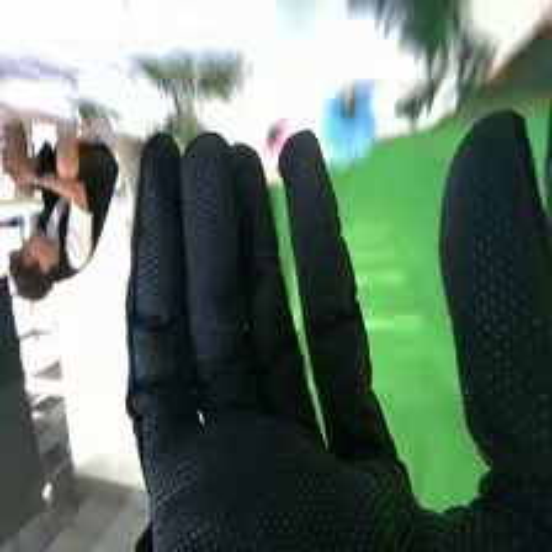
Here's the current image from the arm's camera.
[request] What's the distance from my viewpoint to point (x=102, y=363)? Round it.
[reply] 309cm.
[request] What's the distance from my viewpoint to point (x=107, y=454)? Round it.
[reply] 323cm.
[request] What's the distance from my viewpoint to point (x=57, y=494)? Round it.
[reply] 332cm.
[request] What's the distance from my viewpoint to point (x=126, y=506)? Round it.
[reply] 315cm.
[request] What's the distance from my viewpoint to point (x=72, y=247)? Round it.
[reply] 208cm.
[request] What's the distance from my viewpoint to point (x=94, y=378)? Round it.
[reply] 314cm.
